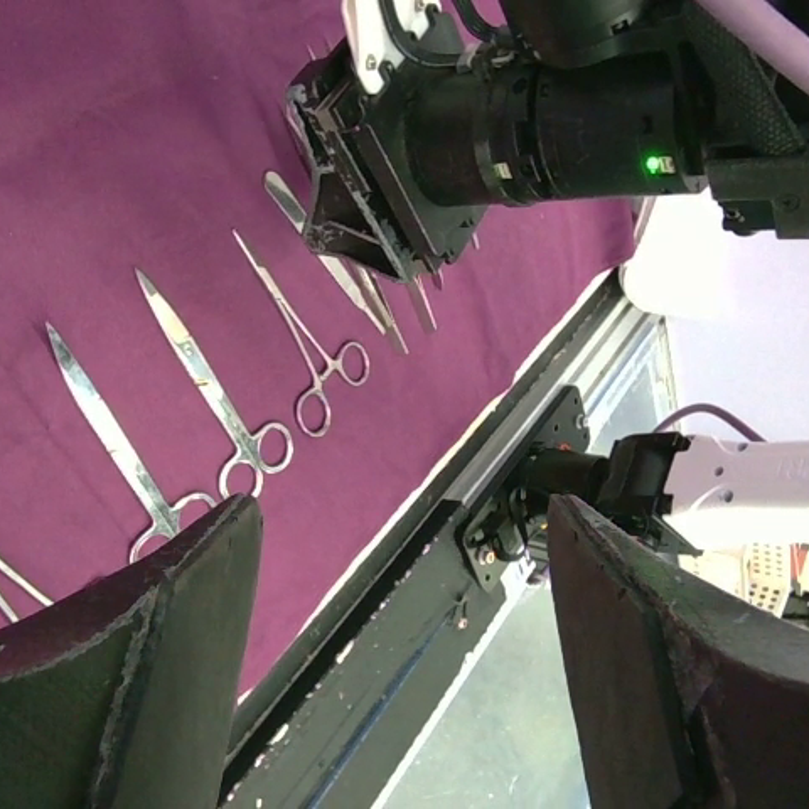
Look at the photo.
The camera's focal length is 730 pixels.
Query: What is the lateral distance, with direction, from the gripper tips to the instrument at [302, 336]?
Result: Left by 5.6 cm
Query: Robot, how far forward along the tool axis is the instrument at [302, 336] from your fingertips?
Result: 21.2 cm
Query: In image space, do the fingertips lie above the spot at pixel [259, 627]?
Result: Yes
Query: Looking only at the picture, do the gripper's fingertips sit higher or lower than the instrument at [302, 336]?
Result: Lower
